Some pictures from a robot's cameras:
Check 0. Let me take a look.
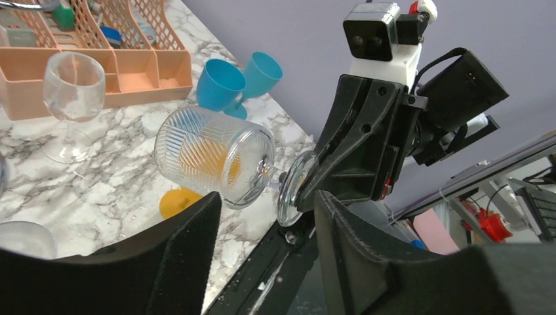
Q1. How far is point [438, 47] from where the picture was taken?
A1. 26.0 inches, roughly.

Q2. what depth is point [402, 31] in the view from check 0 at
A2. It's roughly 8.8 inches from the lens.

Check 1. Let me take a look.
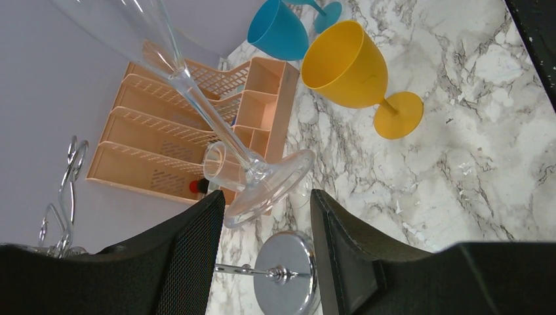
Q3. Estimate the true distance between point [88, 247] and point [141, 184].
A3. Just about 6.7 inches.

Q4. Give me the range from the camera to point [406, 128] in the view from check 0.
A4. That's 9.4 inches.

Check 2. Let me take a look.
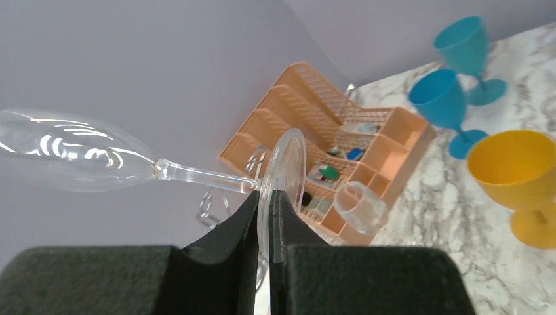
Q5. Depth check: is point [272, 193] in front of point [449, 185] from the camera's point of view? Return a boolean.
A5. true

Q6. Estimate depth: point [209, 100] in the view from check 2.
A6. Looks like 29.1 inches.

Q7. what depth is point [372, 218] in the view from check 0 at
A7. It's 33.7 inches away.

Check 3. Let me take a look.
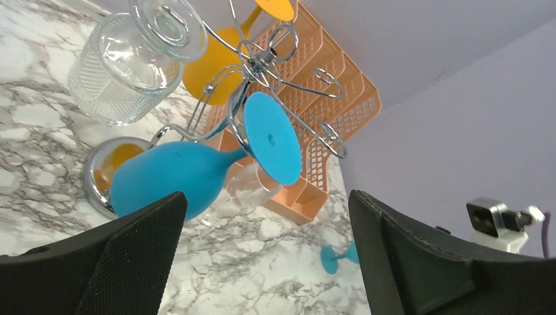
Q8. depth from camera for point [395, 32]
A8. 28.0 inches from the camera.

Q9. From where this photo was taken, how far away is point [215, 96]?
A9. Roughly 16.1 inches from the viewpoint.

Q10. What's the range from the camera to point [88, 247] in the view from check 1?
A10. Approximately 23.2 inches.

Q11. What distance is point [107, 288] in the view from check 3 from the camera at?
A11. The depth is 3.2 inches.

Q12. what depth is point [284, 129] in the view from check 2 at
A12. Maybe 29.9 inches.

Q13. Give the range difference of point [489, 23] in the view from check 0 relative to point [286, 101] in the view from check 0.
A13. -12.7 inches, approximately.

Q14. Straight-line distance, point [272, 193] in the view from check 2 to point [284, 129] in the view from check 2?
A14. Looks like 24.9 inches.

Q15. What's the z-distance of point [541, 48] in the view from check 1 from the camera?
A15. 12.3 inches, roughly.

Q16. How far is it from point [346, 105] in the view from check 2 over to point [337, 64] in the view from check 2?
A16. Straight line: 12.8 inches.

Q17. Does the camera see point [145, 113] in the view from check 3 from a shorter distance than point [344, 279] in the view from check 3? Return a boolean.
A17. true

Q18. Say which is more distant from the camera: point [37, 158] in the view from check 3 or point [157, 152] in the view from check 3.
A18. That's point [37, 158] in the view from check 3.

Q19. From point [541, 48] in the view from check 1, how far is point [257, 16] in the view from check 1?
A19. The distance is about 15.6 inches.

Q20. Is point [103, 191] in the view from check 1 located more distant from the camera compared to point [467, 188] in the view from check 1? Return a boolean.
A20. true

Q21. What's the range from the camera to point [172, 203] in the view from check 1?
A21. That's 29.3 inches.

